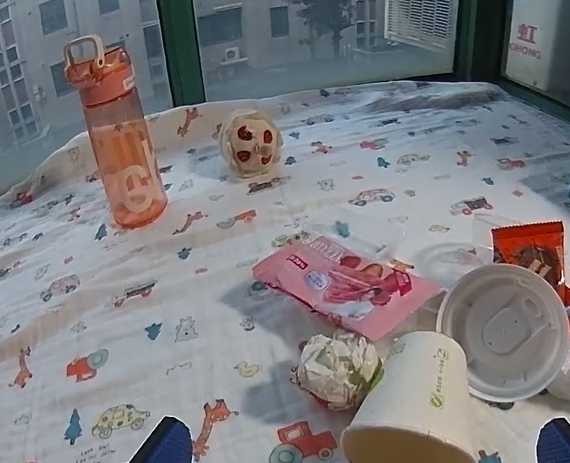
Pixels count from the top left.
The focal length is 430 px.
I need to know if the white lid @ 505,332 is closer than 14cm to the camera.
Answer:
No
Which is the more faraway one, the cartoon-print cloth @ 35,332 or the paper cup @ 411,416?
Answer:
cartoon-print cloth
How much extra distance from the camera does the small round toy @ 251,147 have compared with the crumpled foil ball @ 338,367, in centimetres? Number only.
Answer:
29.8
